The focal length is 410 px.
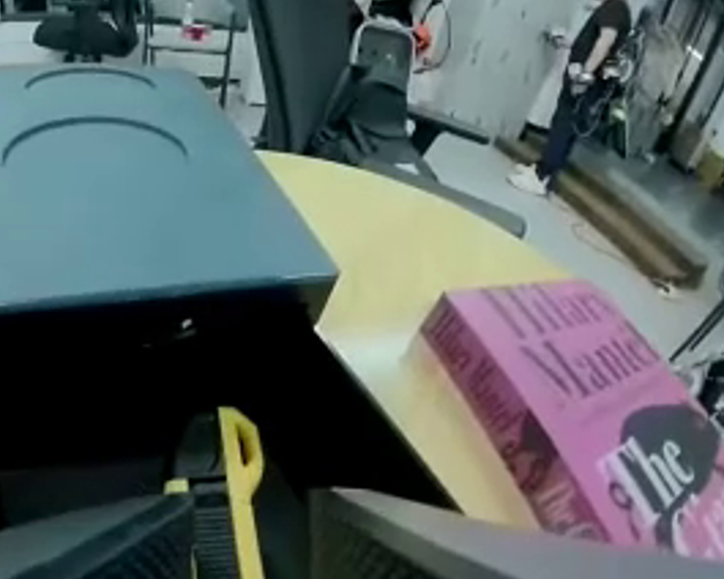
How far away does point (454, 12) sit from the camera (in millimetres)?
2836

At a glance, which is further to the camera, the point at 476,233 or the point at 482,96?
the point at 482,96

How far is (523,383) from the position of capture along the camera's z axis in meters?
0.21

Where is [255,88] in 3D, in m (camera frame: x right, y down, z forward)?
(-0.643, -1.332, 2.481)

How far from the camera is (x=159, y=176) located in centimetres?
13.9

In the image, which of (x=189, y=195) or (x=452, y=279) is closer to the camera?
(x=189, y=195)

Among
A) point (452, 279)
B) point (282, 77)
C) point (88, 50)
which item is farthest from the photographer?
point (88, 50)

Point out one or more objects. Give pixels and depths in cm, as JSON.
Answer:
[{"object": "open box", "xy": [88, 206], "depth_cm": 11.3}, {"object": "book", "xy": [596, 391], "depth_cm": 22.5}]

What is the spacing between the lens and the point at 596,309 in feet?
0.96

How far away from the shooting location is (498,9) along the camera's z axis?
2645mm

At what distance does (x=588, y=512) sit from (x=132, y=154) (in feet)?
0.81

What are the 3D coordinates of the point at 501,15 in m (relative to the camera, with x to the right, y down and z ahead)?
(1.082, -1.905, 2.685)

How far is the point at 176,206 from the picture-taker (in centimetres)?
12.8

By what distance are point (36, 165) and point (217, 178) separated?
7.2cm

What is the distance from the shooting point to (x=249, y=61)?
2.44 meters

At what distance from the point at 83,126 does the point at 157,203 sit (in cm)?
7.5

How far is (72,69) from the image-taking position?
0.647 feet

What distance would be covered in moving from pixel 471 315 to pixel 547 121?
3.98m
